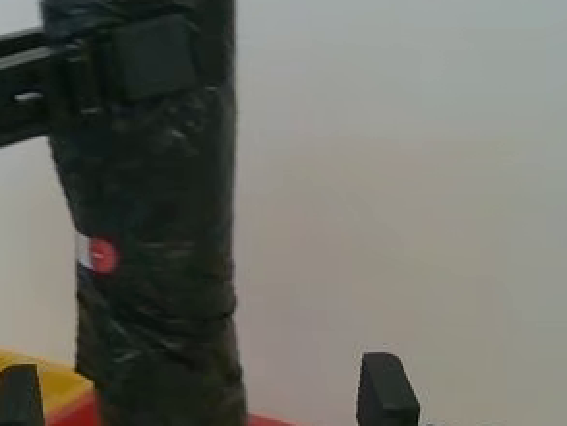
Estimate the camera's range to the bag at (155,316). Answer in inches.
The camera sees the bag at (155,316) at a depth of 8.5 inches.
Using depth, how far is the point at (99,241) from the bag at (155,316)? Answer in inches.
The vector from the point at (99,241) to the bag at (155,316) has a length of 1.1 inches.
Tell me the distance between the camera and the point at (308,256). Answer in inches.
The photo places the point at (308,256) at a depth of 21.5 inches.
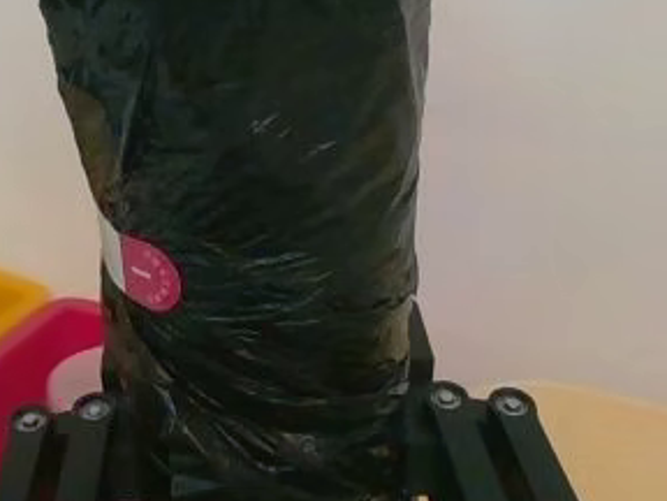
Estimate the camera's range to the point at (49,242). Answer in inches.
The camera sees the point at (49,242) at a depth of 20.9 inches.
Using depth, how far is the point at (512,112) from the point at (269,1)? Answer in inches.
The vector from the point at (512,112) to the point at (269,1) has a length of 12.7 inches.
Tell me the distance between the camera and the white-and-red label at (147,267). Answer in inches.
The photo places the white-and-red label at (147,267) at a depth of 4.7 inches.
